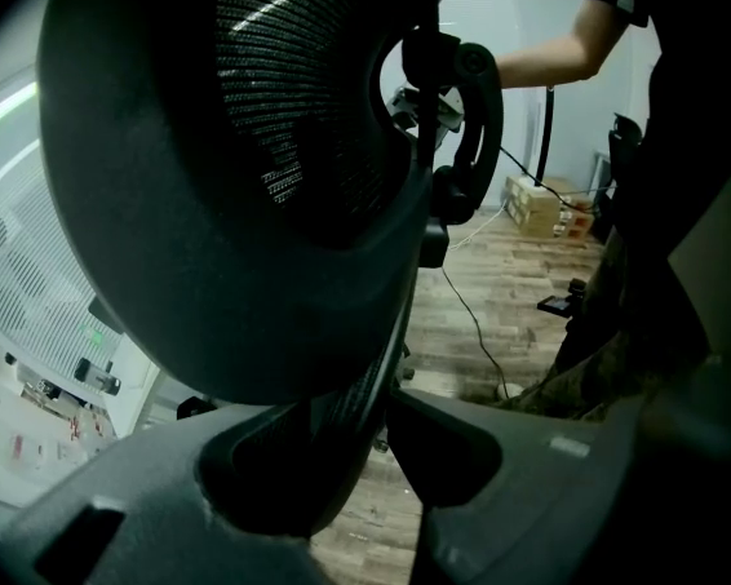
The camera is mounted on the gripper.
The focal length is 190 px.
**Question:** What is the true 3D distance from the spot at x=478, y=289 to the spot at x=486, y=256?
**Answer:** approx. 0.35 m

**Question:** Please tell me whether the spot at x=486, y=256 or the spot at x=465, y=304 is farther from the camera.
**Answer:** the spot at x=486, y=256

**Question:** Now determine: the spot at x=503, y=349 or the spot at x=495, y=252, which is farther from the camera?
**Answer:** the spot at x=495, y=252

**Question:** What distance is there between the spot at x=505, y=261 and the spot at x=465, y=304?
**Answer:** approx. 0.53 m

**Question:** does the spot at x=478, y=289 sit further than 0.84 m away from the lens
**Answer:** yes

